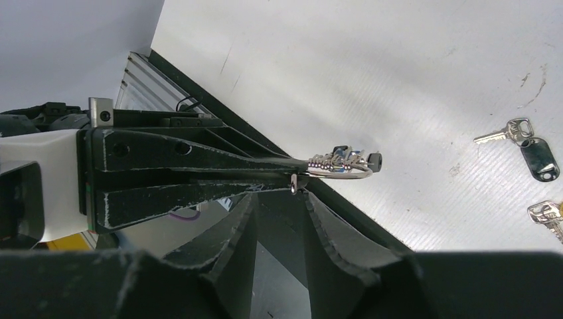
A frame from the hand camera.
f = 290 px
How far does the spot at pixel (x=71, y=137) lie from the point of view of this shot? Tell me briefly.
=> Along the camera's viewing axis, the spot at pixel (x=71, y=137) is 0.156 m out.
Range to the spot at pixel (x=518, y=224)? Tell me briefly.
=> The camera is separated from the spot at pixel (x=518, y=224) by 0.315 m.
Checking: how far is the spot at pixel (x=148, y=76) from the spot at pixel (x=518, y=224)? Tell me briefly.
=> From the spot at pixel (x=148, y=76) to the spot at pixel (x=518, y=224) it is 0.677 m.
